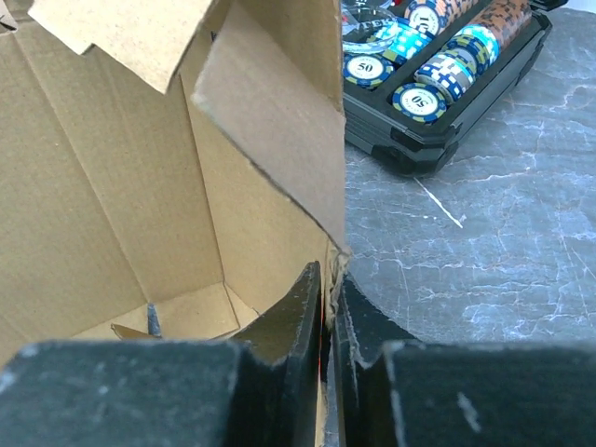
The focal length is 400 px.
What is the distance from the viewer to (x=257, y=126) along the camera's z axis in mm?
82

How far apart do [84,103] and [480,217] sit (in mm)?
263

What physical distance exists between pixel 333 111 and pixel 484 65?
0.255m

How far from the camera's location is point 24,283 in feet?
0.692

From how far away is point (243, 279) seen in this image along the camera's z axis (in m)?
0.248

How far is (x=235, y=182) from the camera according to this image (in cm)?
18.7

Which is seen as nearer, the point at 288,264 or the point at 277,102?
the point at 277,102

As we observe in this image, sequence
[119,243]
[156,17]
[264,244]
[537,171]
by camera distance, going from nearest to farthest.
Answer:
[156,17] → [264,244] → [119,243] → [537,171]

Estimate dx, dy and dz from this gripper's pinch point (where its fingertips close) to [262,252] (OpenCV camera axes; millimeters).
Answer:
(-28, -2, 58)

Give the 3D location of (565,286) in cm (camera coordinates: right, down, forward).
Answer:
(18.6, 4.4, 26.4)

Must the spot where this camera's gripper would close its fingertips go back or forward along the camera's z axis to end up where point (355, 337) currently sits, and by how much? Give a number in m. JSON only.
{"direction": "back", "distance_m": 0.071}

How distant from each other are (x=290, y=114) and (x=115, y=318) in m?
0.219

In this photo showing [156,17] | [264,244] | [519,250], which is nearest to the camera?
[156,17]

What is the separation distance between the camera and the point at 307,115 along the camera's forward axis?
0.096 m

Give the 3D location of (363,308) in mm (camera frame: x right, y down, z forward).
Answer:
(16, 21, 97)

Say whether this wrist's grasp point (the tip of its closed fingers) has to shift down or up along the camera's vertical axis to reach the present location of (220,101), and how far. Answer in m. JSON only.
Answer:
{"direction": "up", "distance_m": 0.040}

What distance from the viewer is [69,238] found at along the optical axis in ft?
0.674

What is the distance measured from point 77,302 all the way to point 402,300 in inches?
7.77

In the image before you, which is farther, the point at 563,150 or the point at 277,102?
the point at 563,150

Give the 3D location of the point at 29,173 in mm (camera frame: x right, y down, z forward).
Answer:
(-112, -21, 177)

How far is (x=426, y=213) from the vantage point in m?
0.302

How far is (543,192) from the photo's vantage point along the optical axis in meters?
0.305

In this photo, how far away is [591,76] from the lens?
371mm

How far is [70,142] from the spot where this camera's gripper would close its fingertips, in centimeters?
11.9

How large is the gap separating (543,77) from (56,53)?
40.3 cm

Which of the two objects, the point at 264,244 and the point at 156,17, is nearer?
the point at 156,17

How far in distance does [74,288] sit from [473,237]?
0.260m
